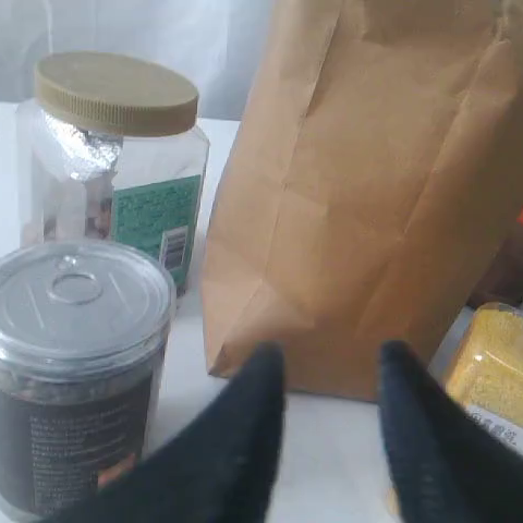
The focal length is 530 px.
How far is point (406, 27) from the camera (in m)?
0.244
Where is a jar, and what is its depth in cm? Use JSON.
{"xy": [112, 147], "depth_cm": 31.9}
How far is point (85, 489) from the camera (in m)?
0.235
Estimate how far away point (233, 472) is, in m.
0.070
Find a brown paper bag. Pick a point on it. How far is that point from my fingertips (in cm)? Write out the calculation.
Where the fingertips would meet: pixel (330, 380), depth ≈ 12.0 cm
Brown paper bag: pixel (405, 122), depth ≈ 26.6 cm
Forward = object depth - fingertip depth = 26.6 - 12.0 = 14.6 cm
Right of the fingertips ≈ 3.9 cm
Down from the fingertips ≈ -8.9 cm
Distance = √(forward² + right² + down²) = √(14.6² + 3.9² + (-8.9)²) = 17.5 cm
